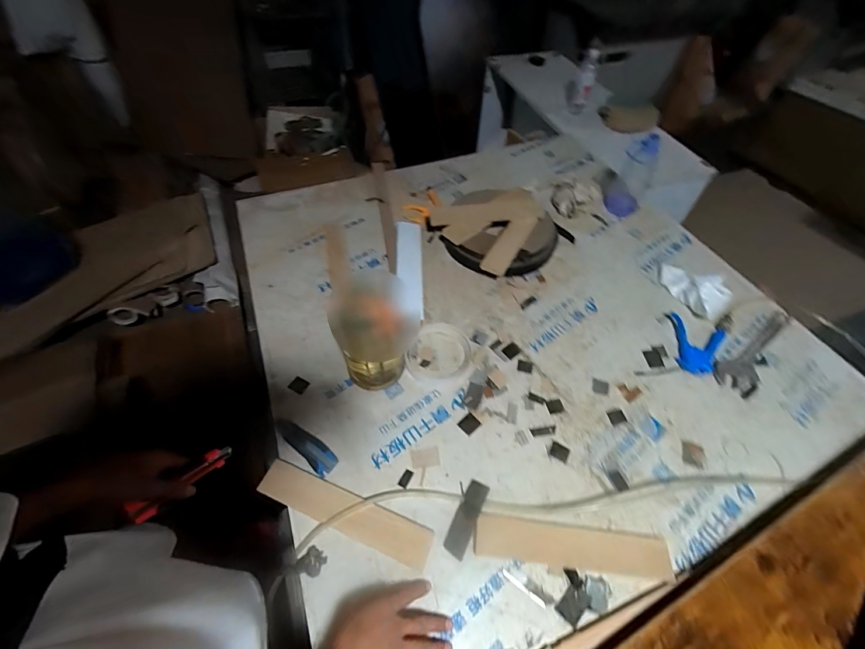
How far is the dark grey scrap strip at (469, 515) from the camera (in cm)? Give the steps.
Edge pixels: (479, 482), (450, 554)
Actual span ≈ 12.6 cm
Apparent span = √((479 - 450)² + (554 - 482)²) = 78 px
Focal length ≈ 380 px
Distance = focal length · actual span / apparent span = 380 · 12.6 / 78 = 61.4 cm
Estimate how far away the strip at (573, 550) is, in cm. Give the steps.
Edge pixels: (474, 533), (671, 561)
Actual span ≈ 31.2 cm
Apparent span = √((671 - 474)² + (561 - 533)²) = 199 px
Distance = focal length · actual span / apparent span = 380 · 31.2 / 199 = 59.6 cm
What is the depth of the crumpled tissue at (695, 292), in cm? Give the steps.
Edge pixels: (659, 282), (732, 297)
Actual span ≈ 18.5 cm
Apparent span = √((732 - 659)² + (297 - 282)²) = 75 px
Distance = focal length · actual span / apparent span = 380 · 18.5 / 75 = 93.7 cm
